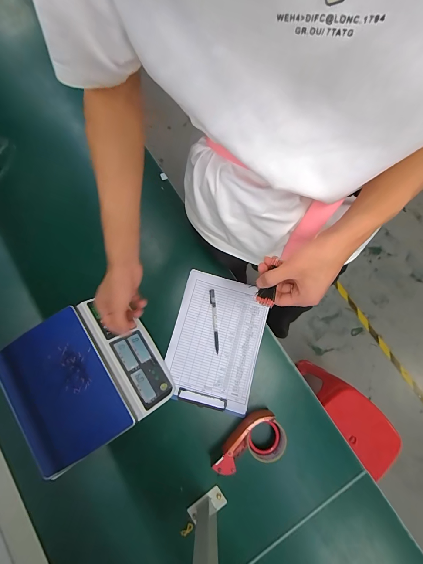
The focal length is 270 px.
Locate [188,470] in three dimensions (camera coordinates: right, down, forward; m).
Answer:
(-0.052, 0.428, 0.609)

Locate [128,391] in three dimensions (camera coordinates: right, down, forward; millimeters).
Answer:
(-168, 222, 546)

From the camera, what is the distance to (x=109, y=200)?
414 millimetres

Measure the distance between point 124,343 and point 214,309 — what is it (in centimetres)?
22.8

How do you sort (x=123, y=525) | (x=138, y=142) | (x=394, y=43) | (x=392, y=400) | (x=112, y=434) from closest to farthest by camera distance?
(x=394, y=43) → (x=138, y=142) → (x=112, y=434) → (x=123, y=525) → (x=392, y=400)

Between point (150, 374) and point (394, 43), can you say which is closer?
point (394, 43)

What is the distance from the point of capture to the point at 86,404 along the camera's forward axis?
52.3cm

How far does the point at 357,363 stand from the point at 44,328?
1.472 m

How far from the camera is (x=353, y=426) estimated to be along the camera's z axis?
3.085 feet

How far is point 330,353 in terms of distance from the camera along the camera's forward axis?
56.10 inches

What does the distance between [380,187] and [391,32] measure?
6.24 inches

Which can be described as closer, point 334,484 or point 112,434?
point 112,434

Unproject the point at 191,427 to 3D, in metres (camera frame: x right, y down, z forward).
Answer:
(-0.047, 0.347, 0.641)

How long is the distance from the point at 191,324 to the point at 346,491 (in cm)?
51.1

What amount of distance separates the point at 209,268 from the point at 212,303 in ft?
0.308

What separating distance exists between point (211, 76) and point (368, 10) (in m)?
0.136

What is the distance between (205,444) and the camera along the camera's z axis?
2.065ft

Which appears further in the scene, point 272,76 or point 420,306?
point 420,306

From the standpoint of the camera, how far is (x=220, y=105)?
0.956ft

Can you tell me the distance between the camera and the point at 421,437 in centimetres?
136.1

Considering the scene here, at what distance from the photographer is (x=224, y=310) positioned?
26.90 inches

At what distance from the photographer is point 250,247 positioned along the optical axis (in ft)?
1.536

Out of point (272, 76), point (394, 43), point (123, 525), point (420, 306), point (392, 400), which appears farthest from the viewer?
point (420, 306)
